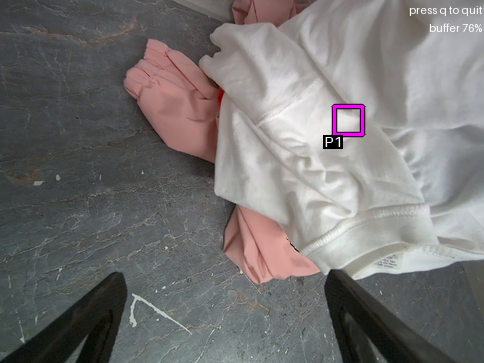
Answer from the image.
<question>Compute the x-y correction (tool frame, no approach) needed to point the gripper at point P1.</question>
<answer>0.104m to the right, then 0.044m up</answer>
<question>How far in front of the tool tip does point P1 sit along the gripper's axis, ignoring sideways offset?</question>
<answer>0.111m</answer>
